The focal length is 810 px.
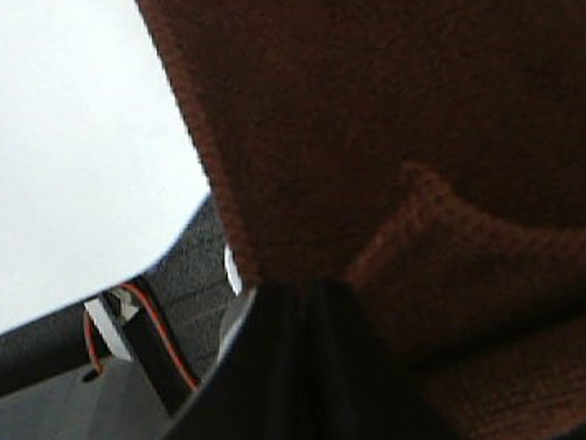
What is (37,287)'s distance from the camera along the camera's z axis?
0.324 meters

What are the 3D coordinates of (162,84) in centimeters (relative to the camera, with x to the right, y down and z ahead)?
(-4.8, -4.9, 29.4)

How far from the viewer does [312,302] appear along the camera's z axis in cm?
11.1

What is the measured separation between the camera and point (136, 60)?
0.291 metres

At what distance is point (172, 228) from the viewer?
315 mm

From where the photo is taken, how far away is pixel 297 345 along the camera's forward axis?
0.101 m

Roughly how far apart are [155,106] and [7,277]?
0.298 ft

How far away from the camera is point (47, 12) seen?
0.284m

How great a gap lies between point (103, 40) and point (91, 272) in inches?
3.61

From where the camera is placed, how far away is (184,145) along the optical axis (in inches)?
11.91

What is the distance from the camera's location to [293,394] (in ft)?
0.306

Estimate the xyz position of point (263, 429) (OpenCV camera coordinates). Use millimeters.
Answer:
(-3, 20, 82)

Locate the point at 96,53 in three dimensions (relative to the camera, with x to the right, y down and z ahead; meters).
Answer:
(-0.071, -0.060, 0.289)

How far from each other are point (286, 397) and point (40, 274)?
0.825 ft

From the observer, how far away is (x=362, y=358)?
96 mm

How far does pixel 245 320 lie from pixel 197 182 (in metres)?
0.206
